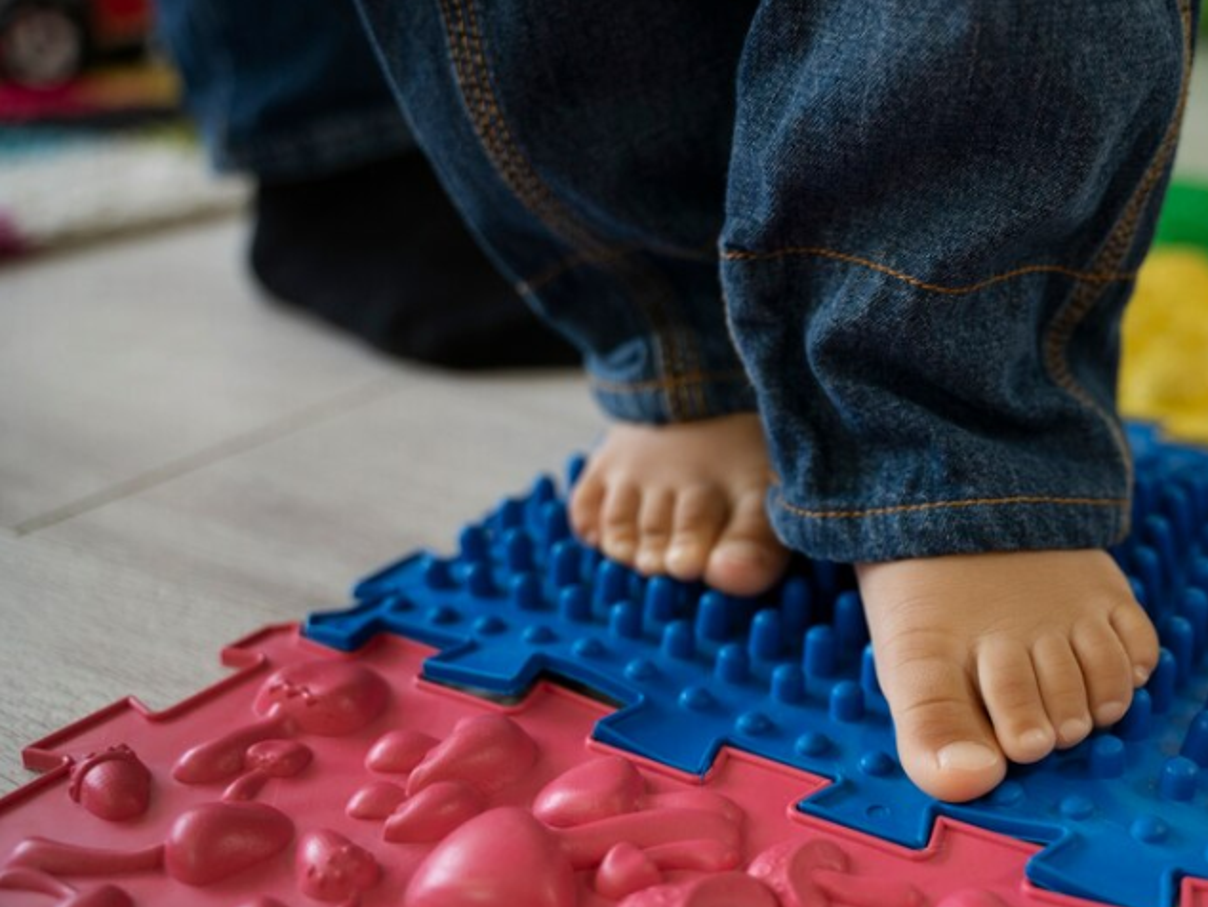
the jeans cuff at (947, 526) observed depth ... 21 in
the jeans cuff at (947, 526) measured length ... 3 in
